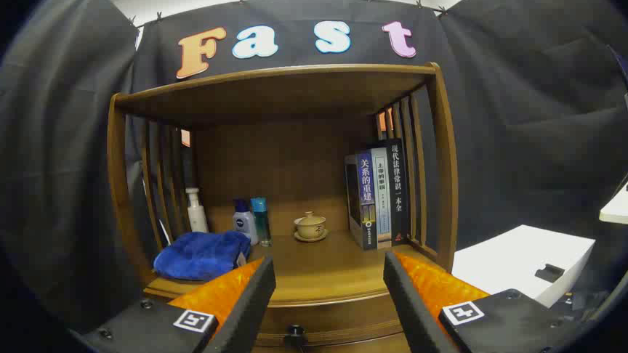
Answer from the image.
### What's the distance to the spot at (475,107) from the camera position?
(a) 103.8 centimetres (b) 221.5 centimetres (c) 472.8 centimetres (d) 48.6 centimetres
a

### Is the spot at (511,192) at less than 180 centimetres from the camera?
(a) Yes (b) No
a

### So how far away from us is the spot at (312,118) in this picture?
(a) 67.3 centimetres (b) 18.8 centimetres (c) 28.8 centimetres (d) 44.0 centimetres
a

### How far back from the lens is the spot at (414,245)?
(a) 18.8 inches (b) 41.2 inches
a

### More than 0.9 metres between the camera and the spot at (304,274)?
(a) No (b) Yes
a

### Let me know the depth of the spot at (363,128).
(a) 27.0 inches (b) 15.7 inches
a

